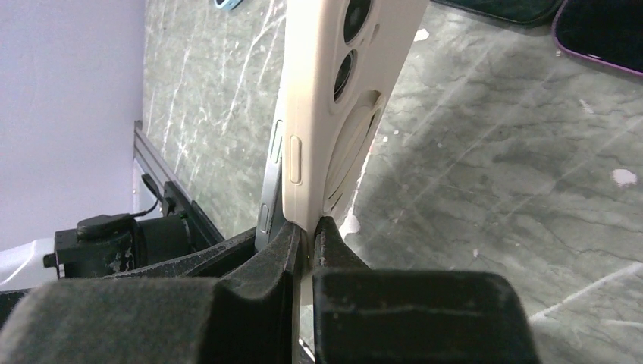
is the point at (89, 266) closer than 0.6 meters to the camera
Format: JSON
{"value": true}
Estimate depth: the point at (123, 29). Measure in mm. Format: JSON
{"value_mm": 530}
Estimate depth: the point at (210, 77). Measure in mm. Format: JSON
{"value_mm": 368}
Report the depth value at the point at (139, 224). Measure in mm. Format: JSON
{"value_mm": 396}
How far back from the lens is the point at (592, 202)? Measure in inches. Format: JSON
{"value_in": 5.1}
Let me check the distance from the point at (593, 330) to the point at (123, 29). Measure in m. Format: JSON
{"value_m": 0.668}
